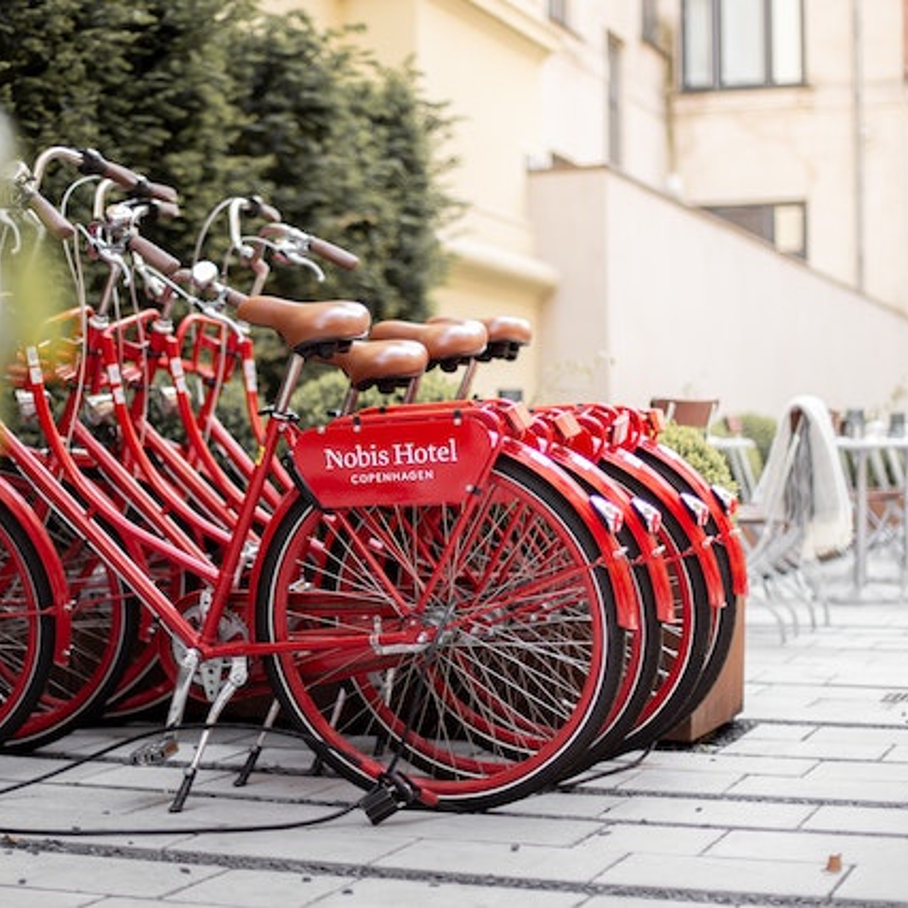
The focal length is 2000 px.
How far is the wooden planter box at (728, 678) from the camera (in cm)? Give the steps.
Endpoints: (746, 597), (669, 743)
Actual span: about 43.4 cm
Apparent span = sqrt((746 - 669)^2 + (743 - 597)^2) = 165 px
Depth = focal length * actual span / apparent span = 2000 * 43.4 / 165 = 526.1 cm
